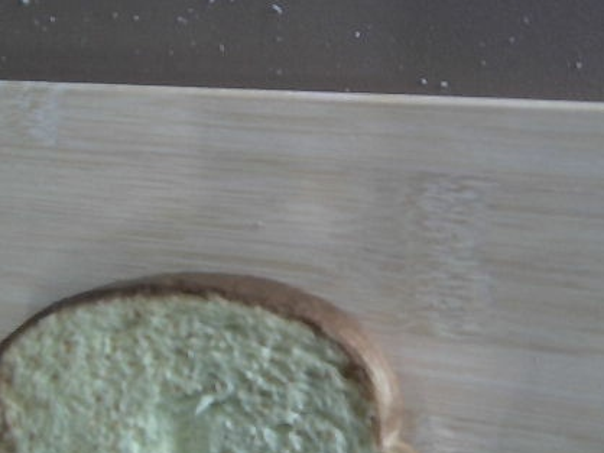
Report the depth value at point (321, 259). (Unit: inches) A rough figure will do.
Roughly 6 in from the viewpoint.
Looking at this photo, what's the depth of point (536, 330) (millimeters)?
It's roughly 148 mm from the lens.
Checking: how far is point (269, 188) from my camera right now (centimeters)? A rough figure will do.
It's 16 cm away.
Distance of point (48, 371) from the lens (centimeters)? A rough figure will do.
Estimated at 16 cm.
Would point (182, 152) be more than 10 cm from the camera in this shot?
Yep.
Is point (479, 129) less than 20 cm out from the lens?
Yep.
